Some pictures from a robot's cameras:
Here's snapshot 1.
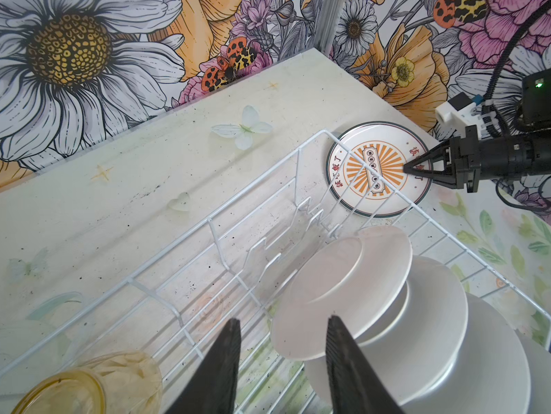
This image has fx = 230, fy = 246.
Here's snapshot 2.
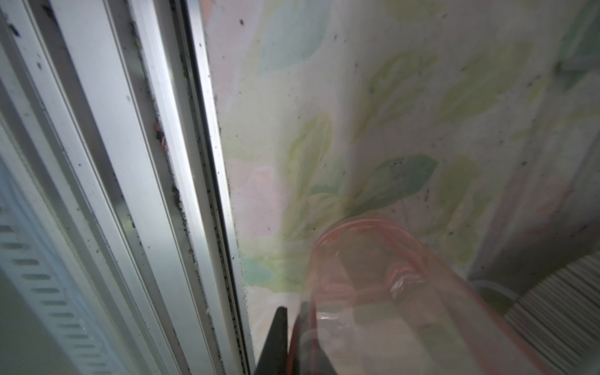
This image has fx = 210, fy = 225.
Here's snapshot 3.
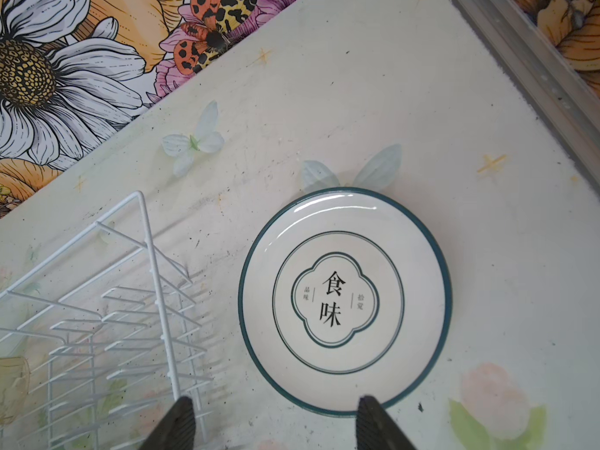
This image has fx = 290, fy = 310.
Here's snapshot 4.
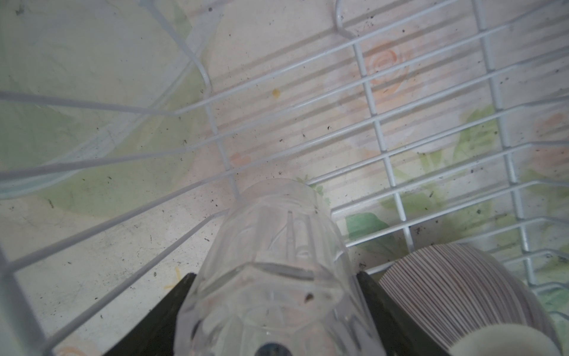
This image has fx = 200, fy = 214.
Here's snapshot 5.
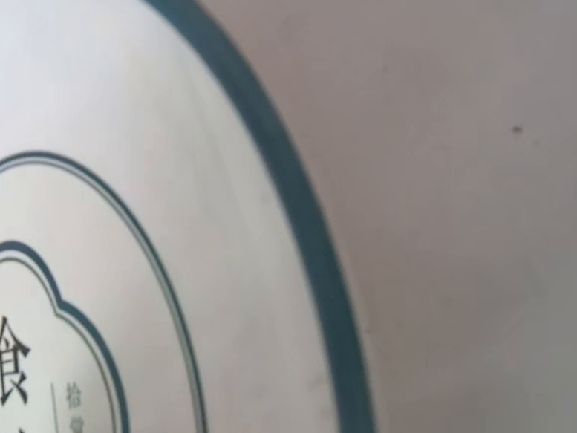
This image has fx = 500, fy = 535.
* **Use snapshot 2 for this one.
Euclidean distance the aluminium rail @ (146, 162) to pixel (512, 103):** 6.6 in
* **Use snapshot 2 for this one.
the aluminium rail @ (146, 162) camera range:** 4.1 in
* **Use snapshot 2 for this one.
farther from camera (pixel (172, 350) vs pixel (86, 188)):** pixel (172, 350)
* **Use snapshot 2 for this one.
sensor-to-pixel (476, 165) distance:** 4.0 in
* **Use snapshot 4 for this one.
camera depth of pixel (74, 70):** 6.4 in
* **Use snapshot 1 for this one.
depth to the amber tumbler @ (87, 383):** 7.2 in
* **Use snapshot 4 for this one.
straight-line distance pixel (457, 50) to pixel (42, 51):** 13.1 in
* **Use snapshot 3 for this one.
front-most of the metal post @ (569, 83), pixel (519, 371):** pixel (519, 371)
